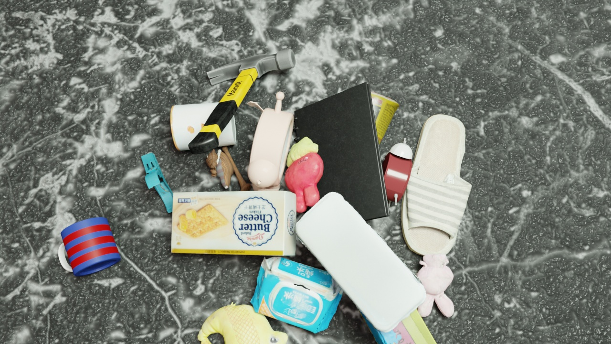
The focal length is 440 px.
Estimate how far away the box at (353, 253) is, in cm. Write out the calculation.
Endpoints: (311, 207), (407, 316)
Real size: about 21.5 cm
Apparent size = sqrt((407 - 311)^2 + (316 - 207)^2) = 145 px
Distance = focal length * real size / apparent size = 440 * 21.5 / 145 = 65.2 cm
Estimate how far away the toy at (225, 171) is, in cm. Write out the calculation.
Endpoints: (217, 149), (243, 191)
Real size: about 8.9 cm
Apparent size = sqrt((243 - 217)^2 + (191 - 149)^2) = 49 px
Distance = focal length * real size / apparent size = 440 * 8.9 / 49 = 79.9 cm
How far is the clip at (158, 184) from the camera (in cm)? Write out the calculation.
Endpoints: (143, 154), (170, 212)
Real size: about 11.4 cm
Apparent size = sqrt((170 - 143)^2 + (212 - 154)^2) = 64 px
Distance = focal length * real size / apparent size = 440 * 11.4 / 64 = 78.4 cm
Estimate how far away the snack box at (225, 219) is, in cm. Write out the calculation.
Endpoints: (172, 221), (296, 221)
Real size: about 20.8 cm
Apparent size = 296 - 172 = 124 px
Distance = focal length * real size / apparent size = 440 * 20.8 / 124 = 73.8 cm
